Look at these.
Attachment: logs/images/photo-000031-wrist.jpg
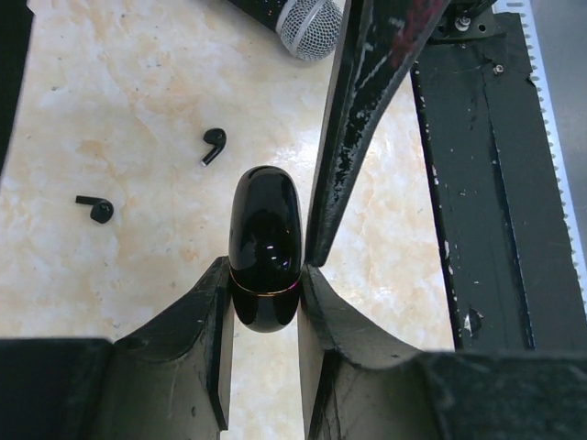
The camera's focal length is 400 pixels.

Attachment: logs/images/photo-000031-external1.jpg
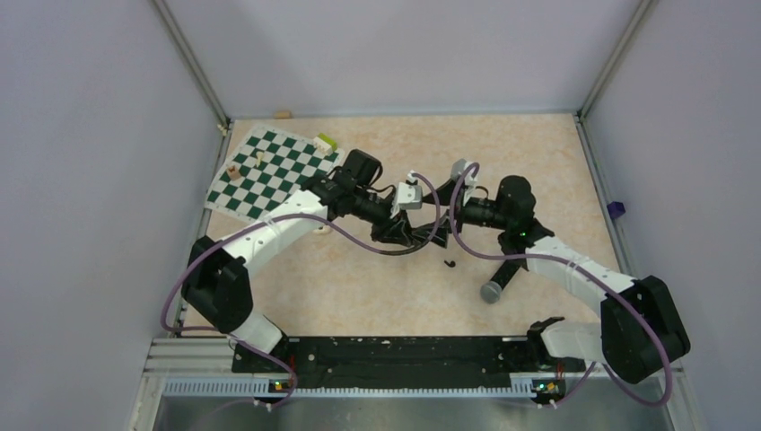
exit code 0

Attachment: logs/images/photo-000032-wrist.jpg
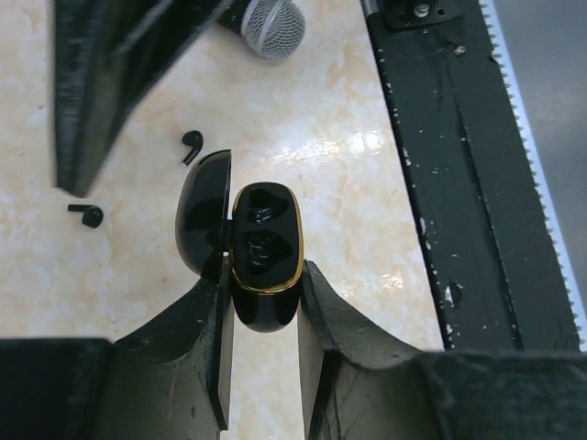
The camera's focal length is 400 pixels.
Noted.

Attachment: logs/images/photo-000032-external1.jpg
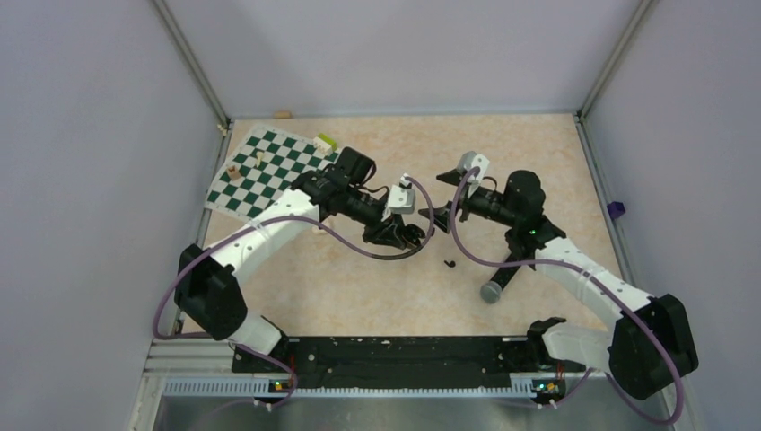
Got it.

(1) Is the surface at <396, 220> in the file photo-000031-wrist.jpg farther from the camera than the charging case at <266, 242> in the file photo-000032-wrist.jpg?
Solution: yes
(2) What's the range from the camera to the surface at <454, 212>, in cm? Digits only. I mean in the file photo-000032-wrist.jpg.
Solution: 36.6
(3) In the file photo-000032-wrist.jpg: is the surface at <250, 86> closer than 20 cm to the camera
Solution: no
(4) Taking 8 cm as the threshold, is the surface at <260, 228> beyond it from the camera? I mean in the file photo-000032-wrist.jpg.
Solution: yes
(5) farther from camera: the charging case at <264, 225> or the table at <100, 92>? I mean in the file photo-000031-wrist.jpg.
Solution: table
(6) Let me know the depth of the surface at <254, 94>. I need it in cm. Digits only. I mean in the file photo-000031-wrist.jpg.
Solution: 33.2
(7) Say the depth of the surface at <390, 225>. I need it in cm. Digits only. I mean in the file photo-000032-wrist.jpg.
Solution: 35.6
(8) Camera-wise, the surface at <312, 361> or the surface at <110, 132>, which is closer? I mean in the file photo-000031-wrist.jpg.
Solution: surface at <312, 361>
